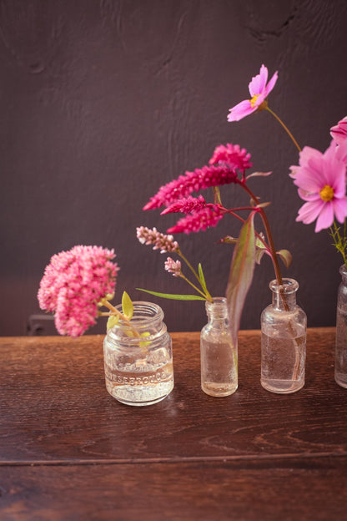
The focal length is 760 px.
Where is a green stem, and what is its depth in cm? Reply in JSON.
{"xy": [268, 235], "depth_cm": 57.1}
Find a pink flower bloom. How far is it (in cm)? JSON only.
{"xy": [192, 184], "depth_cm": 52.3}
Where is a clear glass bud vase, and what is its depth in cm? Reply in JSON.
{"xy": [283, 340], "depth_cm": 60.3}
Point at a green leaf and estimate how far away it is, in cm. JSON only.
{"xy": [241, 274], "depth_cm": 53.0}
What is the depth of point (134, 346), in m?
0.602
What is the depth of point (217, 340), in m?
0.606
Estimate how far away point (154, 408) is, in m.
0.609
